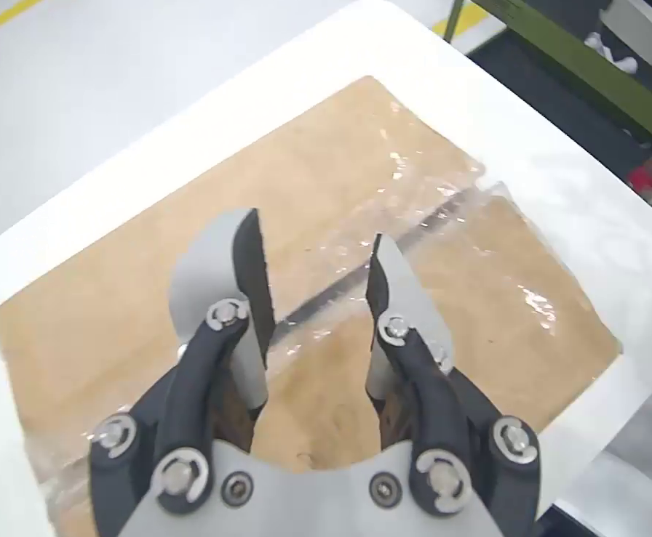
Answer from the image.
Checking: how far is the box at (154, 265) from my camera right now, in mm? 213 mm, roughly.
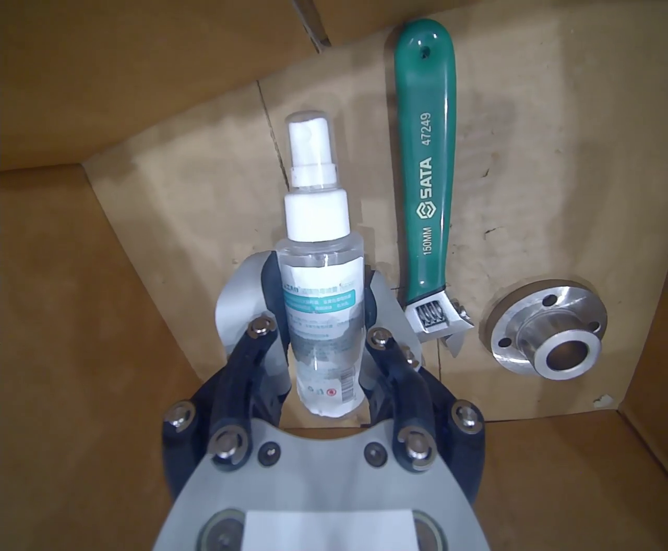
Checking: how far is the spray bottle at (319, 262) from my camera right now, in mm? 95 mm, roughly.
